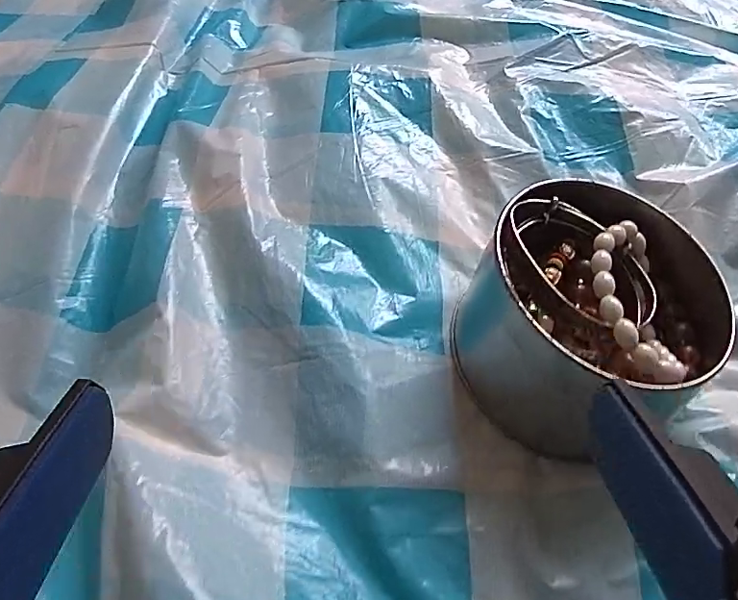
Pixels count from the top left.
Distance of the surface at column 211, row 173 from the lens? Report lengths in millimeters. Roughly is fine. Digits only.
=> 253
What distance separates the surface at column 213, row 25 from the surface at column 289, row 135? Report lengths in millimeters. Roughly is fine. Digits only.
=> 152
Less than 100 mm from the camera: is that where the surface at column 289, row 135 is? Write 1 for yes and 0 for no.
=> 0
What's the distance from my viewpoint to the surface at column 35, row 354? Report lengths in millimeters. Roughly is fine. Digits only.
=> 203
Length of the straight line joining the surface at column 35, row 354 and the surface at column 211, row 173? Report lengths in millimeters. Roughly is fine. Digits only.
=> 111
